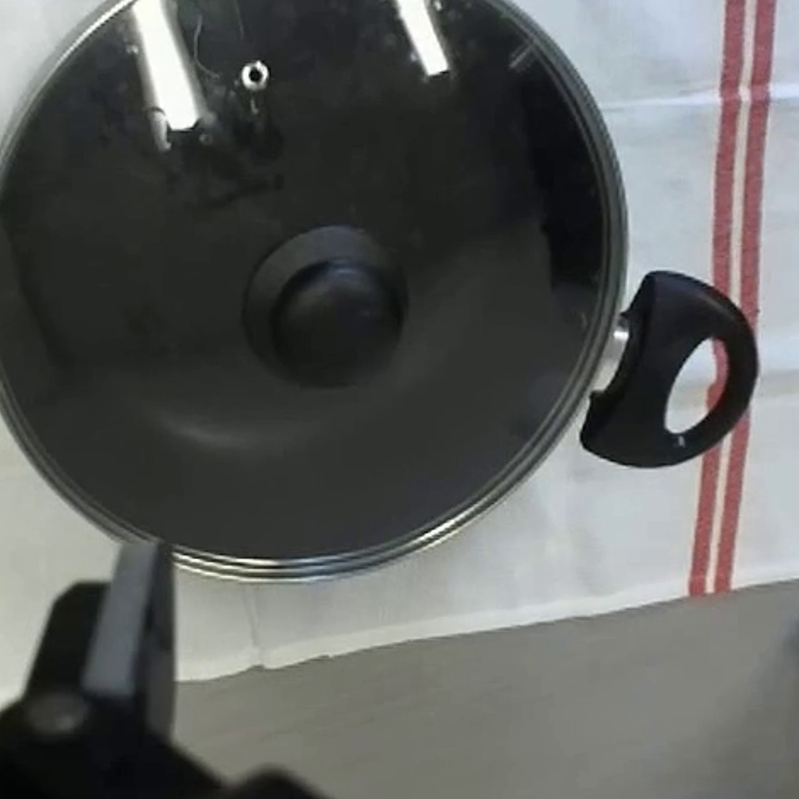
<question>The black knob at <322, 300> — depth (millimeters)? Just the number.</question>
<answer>455</answer>
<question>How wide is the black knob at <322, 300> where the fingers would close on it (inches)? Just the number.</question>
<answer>2.3</answer>
